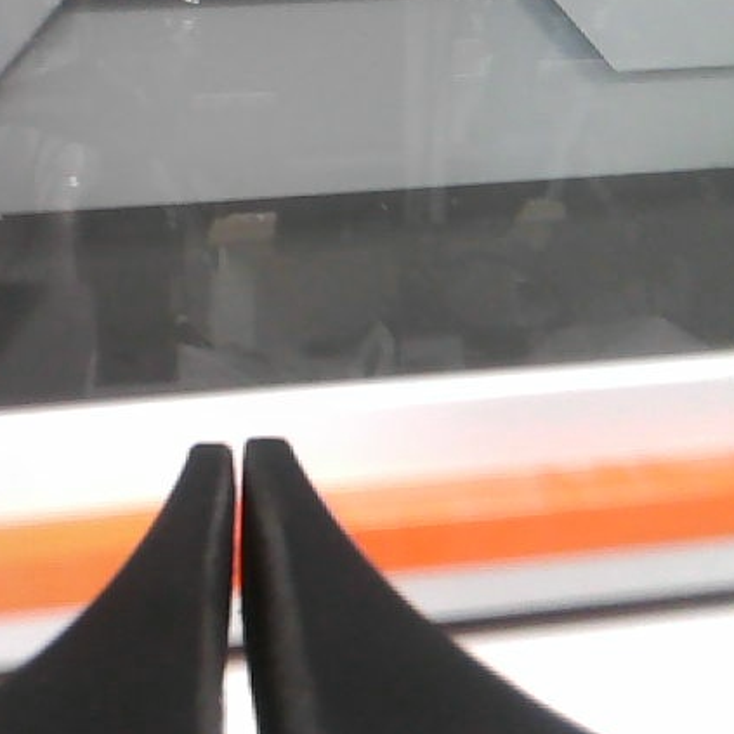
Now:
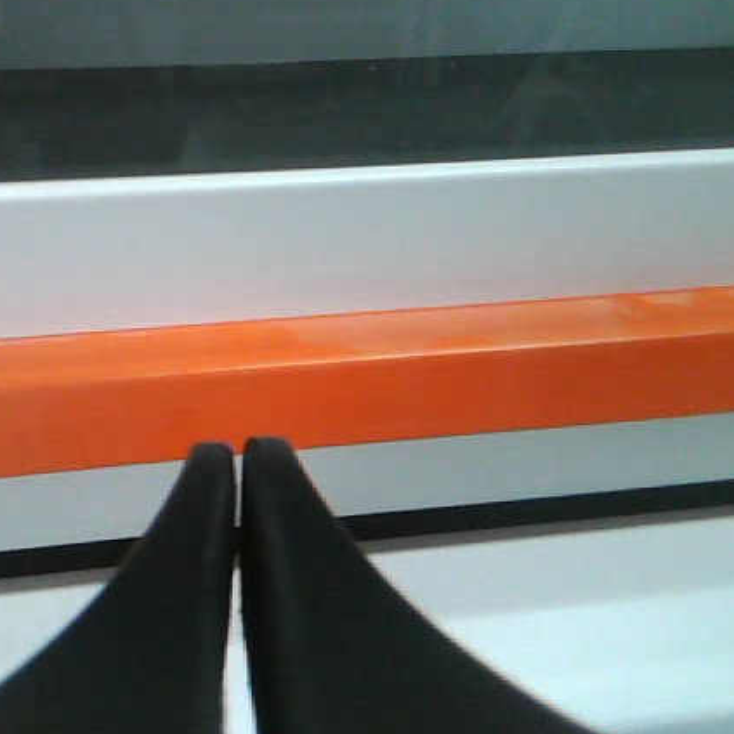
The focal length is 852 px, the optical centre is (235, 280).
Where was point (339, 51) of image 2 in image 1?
[356, 184]
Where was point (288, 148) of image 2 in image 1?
[311, 287]
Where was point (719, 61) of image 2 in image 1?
[705, 186]
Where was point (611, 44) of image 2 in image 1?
[606, 170]
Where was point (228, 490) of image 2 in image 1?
on the gripper
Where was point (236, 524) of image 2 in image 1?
on the gripper
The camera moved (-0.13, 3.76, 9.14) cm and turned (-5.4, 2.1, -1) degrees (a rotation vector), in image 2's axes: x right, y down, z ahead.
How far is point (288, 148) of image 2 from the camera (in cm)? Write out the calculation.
Match in image 1: (311, 287)
Lens distortion: small
Corrected for the turn = (311, 287) rotated by (5.4, -2.1, 1) degrees = (280, 208)
Disparity in y = 208 - 148 = 60 px
Pixels from centre = 208 - 280 = -72 px
Depth = (focal length * move down - pixels from centre * move ahead) / disparity = (852 * 3.76 - (-72) * 9.14) / 60 = (3203.52 - (-658.08)) / 60 = 3861.6 / 60 = 64.4 cm
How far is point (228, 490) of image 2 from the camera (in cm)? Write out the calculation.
Match in image 1: it moves with the camera, so can't triangulate
Estimated depth ≈ 9.9 cm
